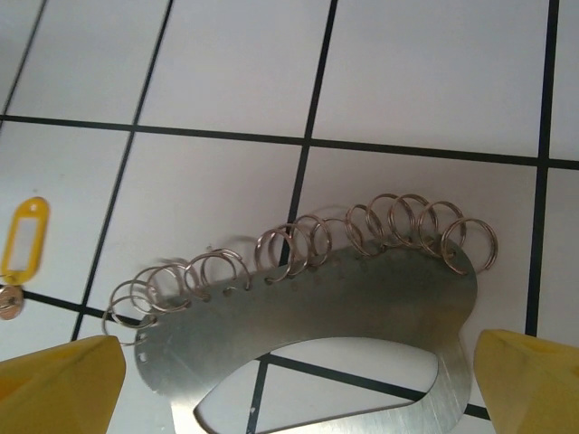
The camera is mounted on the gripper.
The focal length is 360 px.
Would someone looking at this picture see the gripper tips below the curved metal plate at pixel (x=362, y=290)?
yes
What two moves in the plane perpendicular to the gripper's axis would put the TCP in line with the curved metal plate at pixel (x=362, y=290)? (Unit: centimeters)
2.8 to the right, 2.0 down
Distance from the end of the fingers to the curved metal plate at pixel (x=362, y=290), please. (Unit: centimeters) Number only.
6.3
